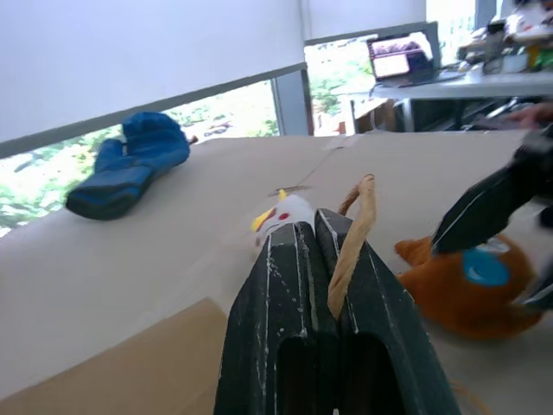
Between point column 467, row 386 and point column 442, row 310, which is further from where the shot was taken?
Measured from the camera, the farther of point column 442, row 310 and point column 467, row 386 is point column 442, row 310.
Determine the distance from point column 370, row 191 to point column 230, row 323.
Measured point to point, point column 370, row 191 and point column 230, row 323 are 4.1 cm apart.
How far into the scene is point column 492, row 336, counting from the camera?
Point column 492, row 336 has a depth from the camera of 20.4 cm.
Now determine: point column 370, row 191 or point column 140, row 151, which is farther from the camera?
Looking at point column 370, row 191 and point column 140, row 151, the one further back is point column 140, row 151.
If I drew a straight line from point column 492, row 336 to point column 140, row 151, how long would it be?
distance from point column 492, row 336 to point column 140, row 151 is roughly 64.2 cm
